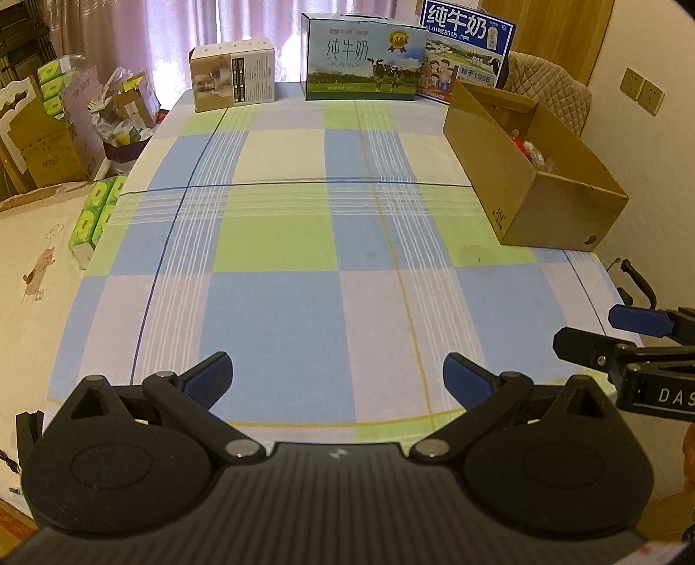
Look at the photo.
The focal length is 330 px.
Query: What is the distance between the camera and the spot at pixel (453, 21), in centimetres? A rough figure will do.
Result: 55 centimetres or so.
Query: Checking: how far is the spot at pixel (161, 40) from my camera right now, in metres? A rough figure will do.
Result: 1.09 metres from the camera.
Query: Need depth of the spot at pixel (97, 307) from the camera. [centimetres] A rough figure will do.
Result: Close to 31 centimetres.
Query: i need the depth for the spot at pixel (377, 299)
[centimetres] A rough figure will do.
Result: Somewhere near 35 centimetres.
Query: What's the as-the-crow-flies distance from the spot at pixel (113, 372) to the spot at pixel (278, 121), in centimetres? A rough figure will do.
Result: My estimate is 53 centimetres.
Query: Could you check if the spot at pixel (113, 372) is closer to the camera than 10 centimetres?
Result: no
